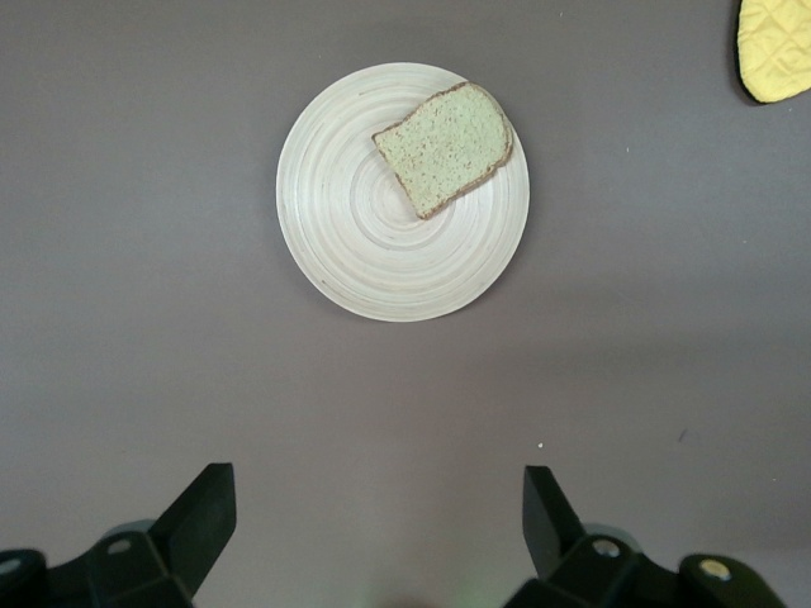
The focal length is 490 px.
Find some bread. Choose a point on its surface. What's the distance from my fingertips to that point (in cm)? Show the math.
Where the fingertips would meet: at (378, 495), depth ≈ 16.4 cm
Bread: at (451, 142), depth ≈ 57.1 cm
Forward = object depth - fingertip depth = 57.1 - 16.4 = 40.7 cm
Right of the fingertips ≈ 6.0 cm
Down from the fingertips ≈ -25.7 cm
Total distance = √(forward² + right² + down²) = √(40.7² + 6.0² + (-25.7)²) = 48.5 cm
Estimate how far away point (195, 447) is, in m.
0.682
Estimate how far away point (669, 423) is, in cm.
65.0
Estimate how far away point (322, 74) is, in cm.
61.2
